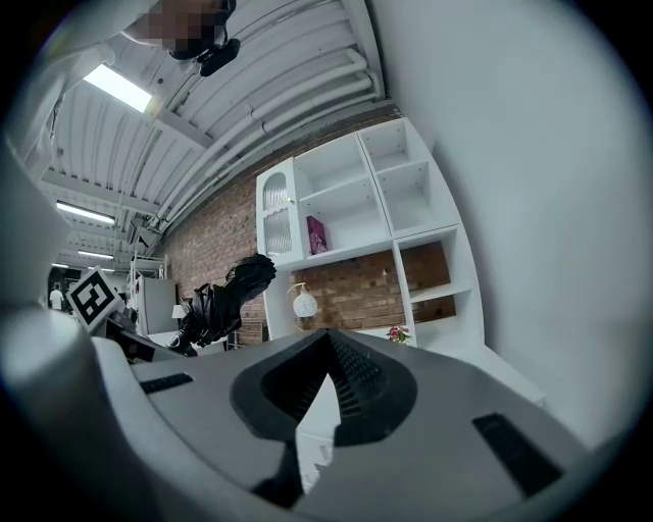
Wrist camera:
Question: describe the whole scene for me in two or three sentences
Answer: a wide, tilted view shows a room with a white ceiling, exposed pipes and bright strip lights. a white shelf unit with a few decorative items stands by a brick wall, next to a plain pale wall on the right. the grey and black body of the gripper fills the bottom, and part of a person with a blurred face is at the top.

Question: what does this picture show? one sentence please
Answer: it's a fisheye view from a gripper in an indoor space, with a white shelving unit against a brick wall and a shiny black object off to the left of it.

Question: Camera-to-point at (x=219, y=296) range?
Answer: 22.5 centimeters, roughly.

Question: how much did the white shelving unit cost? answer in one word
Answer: unknown

